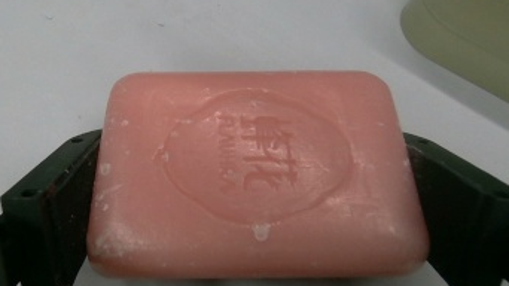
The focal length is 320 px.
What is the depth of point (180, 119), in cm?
7.5
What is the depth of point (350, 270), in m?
0.064
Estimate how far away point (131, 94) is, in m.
0.079
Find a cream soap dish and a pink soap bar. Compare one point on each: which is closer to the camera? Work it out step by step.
Cream soap dish: at (482, 24), depth ~ 10.4 cm
Pink soap bar: at (252, 173), depth ~ 6.9 cm
Depths: 6.9 < 10.4
Closer to the camera: pink soap bar
